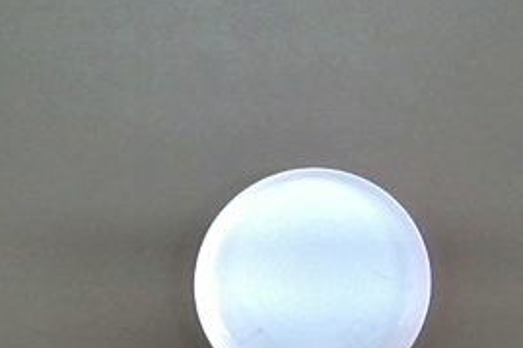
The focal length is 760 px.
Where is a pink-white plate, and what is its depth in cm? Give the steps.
Pixel: (313, 282)
Edge pixels: (195, 283), (430, 283)
Apparent size = 430 - 195 = 235 px
True size: about 18.4 cm
Distance from the camera = focal length * true size / apparent size = 760 * 18.4 / 235 = 59.5 cm
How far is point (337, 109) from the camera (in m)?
0.58
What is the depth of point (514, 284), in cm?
60.9
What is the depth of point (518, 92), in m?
0.58
